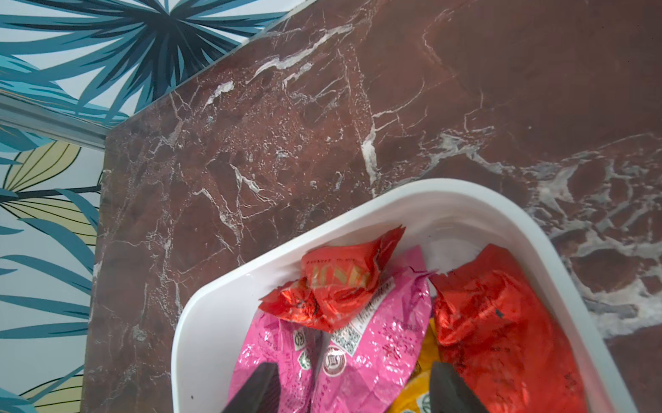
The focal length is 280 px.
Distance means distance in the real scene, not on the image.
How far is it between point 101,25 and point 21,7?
0.064 meters

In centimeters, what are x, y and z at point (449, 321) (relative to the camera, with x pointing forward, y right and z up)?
(13.9, 6.0, -5.5)

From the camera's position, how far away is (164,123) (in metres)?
0.403

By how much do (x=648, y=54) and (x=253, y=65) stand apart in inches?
12.42

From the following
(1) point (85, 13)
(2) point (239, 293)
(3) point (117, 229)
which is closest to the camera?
(2) point (239, 293)

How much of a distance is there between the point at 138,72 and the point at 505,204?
0.477 m

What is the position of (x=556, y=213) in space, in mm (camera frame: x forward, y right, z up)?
(152, 128, -4)

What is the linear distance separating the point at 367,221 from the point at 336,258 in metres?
0.024

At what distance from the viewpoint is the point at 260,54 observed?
0.315 metres

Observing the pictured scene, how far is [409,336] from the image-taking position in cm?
13.8

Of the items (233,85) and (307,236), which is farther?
(233,85)

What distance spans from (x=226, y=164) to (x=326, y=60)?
0.478ft

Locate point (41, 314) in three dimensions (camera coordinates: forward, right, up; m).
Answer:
(0.451, -0.428, -0.150)

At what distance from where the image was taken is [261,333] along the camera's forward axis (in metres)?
0.184

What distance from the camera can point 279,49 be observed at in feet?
0.984

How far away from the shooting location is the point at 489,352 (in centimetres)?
12.4

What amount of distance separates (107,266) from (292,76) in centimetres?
37.4

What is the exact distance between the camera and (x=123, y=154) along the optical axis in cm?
45.6

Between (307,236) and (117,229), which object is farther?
(117,229)

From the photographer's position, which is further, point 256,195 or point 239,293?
point 256,195

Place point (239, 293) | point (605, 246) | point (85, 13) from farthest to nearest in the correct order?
point (85, 13) → point (239, 293) → point (605, 246)

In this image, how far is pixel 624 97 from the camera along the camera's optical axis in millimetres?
143

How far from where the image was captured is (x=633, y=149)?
0.138 meters
